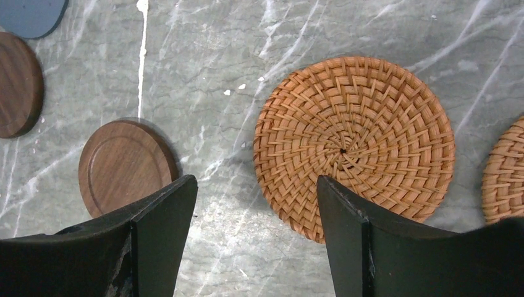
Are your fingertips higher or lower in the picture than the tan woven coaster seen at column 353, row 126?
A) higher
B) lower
B
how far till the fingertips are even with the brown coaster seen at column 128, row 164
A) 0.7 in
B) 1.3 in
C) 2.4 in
B
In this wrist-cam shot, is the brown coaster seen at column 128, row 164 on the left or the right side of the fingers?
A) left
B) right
A
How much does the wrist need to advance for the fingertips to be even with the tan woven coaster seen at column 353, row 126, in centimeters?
2.1 cm.
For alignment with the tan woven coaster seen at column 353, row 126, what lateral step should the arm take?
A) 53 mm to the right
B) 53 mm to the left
A
